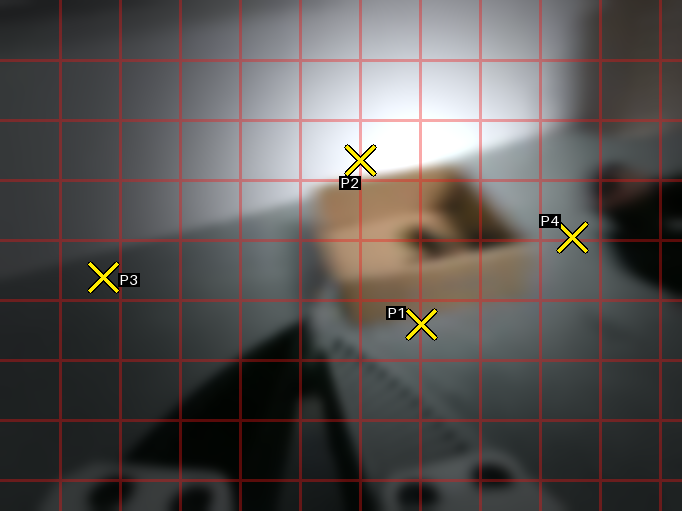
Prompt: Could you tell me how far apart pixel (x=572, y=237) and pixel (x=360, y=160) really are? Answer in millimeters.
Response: approximately 264 millimetres

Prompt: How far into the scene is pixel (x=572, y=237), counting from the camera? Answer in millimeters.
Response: approximately 438 millimetres

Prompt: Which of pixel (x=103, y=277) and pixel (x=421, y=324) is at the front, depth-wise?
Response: pixel (x=421, y=324)

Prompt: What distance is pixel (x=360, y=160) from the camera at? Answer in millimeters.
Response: approximately 595 millimetres

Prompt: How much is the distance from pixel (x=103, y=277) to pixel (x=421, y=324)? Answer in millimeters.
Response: approximately 304 millimetres

